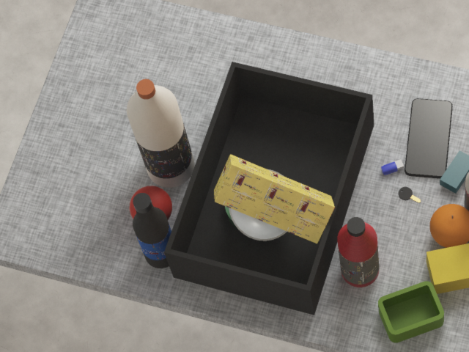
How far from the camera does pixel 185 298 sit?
296.2 centimetres

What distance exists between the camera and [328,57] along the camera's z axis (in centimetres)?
313.1

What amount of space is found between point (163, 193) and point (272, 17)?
43.79 inches

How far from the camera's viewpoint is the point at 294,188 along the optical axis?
285.0cm

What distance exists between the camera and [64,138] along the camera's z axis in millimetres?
3116

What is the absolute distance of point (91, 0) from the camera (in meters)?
3.23

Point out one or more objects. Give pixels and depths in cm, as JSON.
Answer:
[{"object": "box", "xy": [273, 199], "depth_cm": 284.1}, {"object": "bottle", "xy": [160, 134], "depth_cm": 285.8}]

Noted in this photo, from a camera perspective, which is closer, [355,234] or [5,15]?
[355,234]

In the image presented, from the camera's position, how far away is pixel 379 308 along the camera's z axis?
2882 millimetres

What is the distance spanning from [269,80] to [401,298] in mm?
457

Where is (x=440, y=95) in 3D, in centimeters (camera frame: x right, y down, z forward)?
(37.5, -14.6, 307.5)

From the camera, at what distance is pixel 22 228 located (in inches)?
120.06

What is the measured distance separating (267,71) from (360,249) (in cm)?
39.4

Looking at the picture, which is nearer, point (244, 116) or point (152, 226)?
point (152, 226)

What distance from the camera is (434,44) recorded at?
3.92 meters

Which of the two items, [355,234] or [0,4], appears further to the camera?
[0,4]

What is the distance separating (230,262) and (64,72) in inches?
19.96

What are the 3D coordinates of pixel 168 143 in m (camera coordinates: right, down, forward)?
(-0.114, -0.056, 2.896)
